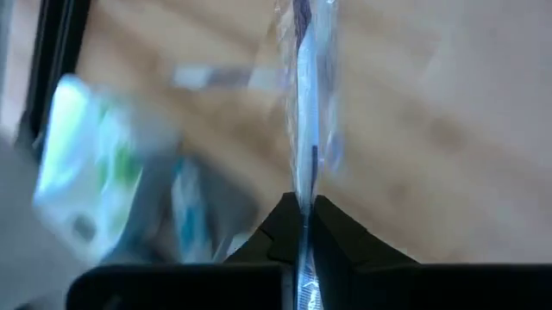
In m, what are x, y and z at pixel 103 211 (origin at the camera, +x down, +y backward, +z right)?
(0.074, -0.380, -0.241)

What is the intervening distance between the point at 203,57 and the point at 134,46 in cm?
11.9

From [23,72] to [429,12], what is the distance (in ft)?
2.024

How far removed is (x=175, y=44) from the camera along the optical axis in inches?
13.62

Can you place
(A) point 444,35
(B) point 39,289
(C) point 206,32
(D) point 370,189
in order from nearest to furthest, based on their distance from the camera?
(A) point 444,35 < (D) point 370,189 < (C) point 206,32 < (B) point 39,289

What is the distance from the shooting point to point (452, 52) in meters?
0.231

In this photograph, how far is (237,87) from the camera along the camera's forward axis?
318 millimetres

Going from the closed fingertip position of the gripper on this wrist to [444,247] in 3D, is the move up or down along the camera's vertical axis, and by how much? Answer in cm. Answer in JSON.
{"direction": "down", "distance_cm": 6.4}

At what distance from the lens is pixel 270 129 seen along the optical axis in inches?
12.16

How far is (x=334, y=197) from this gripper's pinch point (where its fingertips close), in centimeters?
18.8

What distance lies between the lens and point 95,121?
358mm

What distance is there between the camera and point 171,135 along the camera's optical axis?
1.142ft

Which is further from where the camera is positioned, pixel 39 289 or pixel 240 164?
pixel 39 289

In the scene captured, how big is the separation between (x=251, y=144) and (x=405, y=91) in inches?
6.61

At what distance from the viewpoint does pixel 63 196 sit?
0.391m

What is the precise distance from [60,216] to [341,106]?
40.3 centimetres

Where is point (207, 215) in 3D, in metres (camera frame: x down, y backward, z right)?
(0.074, -0.357, -0.091)

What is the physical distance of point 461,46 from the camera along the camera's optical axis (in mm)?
228

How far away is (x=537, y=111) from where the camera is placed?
21.4 centimetres

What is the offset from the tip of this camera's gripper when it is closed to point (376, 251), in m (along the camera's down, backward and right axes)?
(0.002, 0.046, 0.012)

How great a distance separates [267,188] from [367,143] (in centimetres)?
12.1

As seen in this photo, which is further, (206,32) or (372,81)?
(206,32)

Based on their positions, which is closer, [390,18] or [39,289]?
[390,18]

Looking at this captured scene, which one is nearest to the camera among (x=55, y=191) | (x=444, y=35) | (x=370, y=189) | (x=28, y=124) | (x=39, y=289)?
(x=444, y=35)

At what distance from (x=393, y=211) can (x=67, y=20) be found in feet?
1.644

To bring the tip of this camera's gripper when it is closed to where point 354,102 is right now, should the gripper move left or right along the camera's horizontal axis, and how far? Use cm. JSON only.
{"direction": "right", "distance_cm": 6.3}

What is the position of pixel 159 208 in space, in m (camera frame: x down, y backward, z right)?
(0.070, -0.378, -0.162)
